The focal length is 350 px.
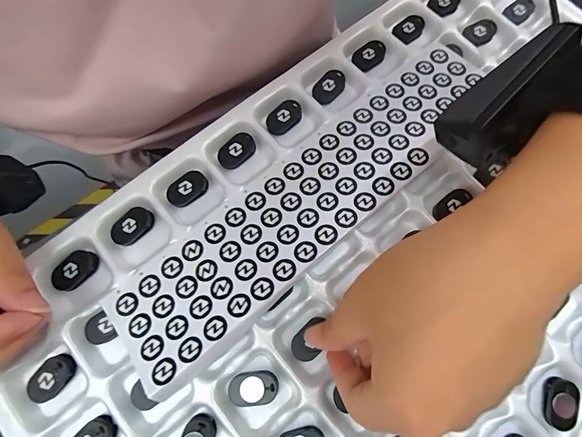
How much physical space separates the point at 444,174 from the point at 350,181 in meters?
0.07

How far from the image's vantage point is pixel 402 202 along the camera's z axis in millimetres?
242

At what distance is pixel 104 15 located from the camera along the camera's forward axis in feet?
0.68

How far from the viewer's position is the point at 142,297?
0.687ft

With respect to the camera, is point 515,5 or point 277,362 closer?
point 277,362

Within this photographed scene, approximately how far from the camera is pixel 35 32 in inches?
8.12

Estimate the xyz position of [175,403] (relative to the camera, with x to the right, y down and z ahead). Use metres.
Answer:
(-0.069, 0.110, 0.208)

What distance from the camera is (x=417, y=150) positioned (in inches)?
9.14

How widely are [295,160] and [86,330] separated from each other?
0.17 meters

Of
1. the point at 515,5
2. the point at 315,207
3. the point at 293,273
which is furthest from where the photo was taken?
the point at 515,5

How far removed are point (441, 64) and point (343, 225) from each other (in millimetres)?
154

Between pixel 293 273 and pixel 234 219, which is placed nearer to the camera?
pixel 293 273

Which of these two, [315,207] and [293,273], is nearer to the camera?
[293,273]

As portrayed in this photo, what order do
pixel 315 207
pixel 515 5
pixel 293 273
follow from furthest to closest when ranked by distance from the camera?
1. pixel 515 5
2. pixel 315 207
3. pixel 293 273

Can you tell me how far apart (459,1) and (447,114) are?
196mm

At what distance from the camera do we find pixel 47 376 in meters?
0.20

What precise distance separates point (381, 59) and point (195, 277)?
0.725 feet

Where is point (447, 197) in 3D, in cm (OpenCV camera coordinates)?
(11.0, -1.5, 24.5)

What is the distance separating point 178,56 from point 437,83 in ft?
0.60

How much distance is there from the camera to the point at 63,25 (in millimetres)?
207

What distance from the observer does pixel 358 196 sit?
222 mm

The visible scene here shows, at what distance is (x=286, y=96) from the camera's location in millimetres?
263

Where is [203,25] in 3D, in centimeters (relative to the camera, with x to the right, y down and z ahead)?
(-5.2, -11.4, 20.6)
